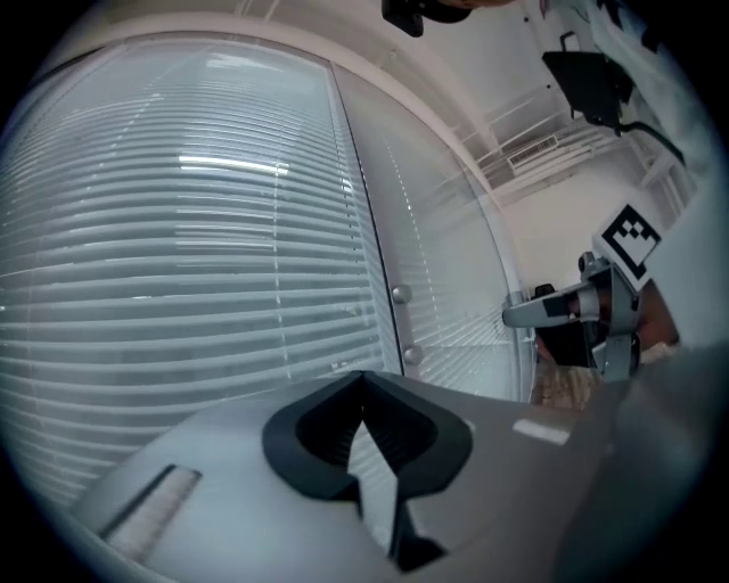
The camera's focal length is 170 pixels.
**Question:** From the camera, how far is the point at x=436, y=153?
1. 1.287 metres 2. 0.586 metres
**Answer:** 2. 0.586 metres

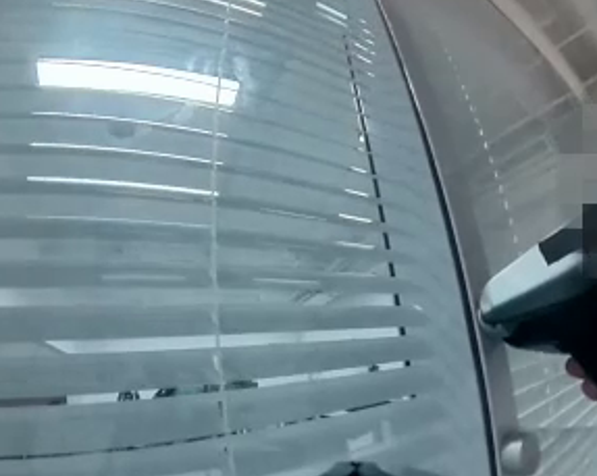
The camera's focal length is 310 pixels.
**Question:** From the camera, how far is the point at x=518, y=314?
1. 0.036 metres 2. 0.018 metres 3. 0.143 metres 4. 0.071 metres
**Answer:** 3. 0.143 metres

